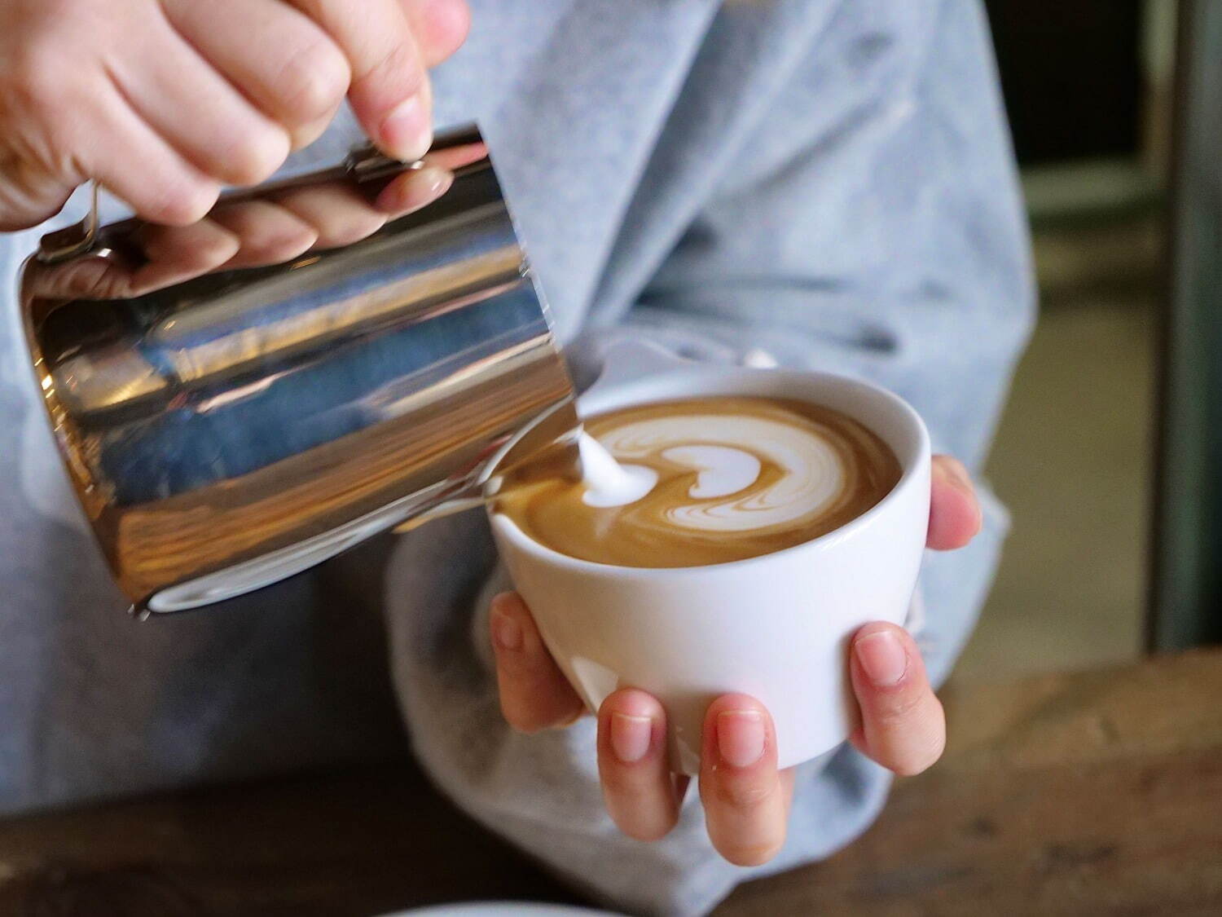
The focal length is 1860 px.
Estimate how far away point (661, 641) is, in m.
0.396
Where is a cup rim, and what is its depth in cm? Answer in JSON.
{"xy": [758, 559], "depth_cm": 38.6}
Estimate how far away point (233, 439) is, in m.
0.400
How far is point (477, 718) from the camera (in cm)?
52.4
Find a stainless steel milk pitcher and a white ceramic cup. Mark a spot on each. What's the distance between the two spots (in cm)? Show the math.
Stainless steel milk pitcher: at (288, 381), depth ~ 40.3 cm
White ceramic cup: at (740, 598), depth ~ 38.7 cm
Gap across the image ~ 10.7 cm
Depth gap = 40.3 - 38.7 = 1.6 cm
Total distance = sqrt(gap across the image**2 + depth gap**2) = sqrt(10.7**2 + 1.6**2) = 10.8 cm
